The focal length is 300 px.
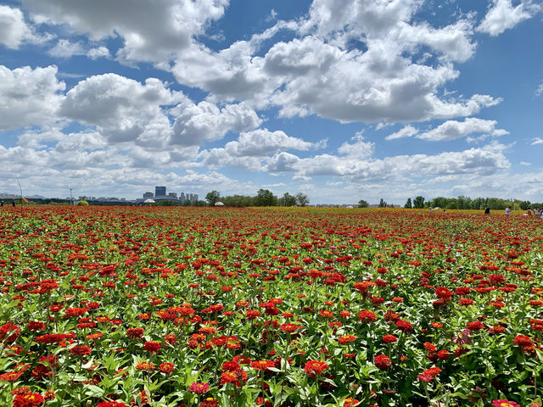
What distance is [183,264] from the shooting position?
5.02m

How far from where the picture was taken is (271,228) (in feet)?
41.9

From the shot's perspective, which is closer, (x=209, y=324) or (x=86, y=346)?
(x=86, y=346)

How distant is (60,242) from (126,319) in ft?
19.1

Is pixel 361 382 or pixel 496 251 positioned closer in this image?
pixel 361 382

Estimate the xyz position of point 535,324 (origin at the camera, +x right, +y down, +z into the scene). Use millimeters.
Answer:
(2580, 1180, 2973)

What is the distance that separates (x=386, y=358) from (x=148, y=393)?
2008 mm

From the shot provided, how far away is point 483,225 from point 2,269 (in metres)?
21.2

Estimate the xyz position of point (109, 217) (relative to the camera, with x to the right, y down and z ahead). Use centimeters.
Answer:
(-783, 67, 1467)

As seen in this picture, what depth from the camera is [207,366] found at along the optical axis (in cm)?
322

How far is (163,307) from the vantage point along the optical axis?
188 inches

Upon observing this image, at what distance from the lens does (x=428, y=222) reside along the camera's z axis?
19.3m

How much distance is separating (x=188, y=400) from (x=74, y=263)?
18.2 feet

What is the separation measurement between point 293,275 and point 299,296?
32cm

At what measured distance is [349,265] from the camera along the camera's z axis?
659 cm

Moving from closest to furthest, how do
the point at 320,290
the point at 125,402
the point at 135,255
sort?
the point at 125,402 → the point at 320,290 → the point at 135,255

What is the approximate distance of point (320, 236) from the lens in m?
10.1

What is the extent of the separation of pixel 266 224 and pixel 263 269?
7.93 m

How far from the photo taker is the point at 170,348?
334 centimetres

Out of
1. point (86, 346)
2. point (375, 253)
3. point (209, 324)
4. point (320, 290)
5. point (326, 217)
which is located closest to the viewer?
point (86, 346)

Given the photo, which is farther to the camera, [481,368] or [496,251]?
[496,251]

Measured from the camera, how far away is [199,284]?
204 inches

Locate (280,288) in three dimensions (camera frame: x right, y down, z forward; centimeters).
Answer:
(15, 140, 499)
